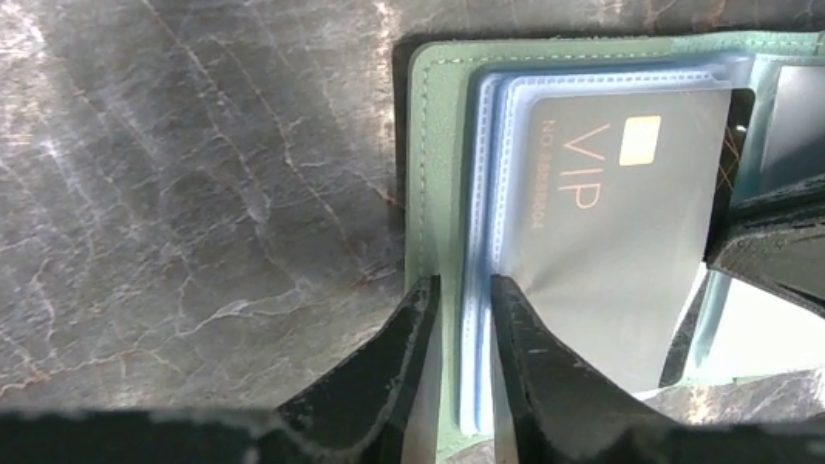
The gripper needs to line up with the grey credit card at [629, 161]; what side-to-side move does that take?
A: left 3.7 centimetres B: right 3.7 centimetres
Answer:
B
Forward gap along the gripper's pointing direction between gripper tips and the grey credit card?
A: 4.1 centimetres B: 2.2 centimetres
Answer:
B
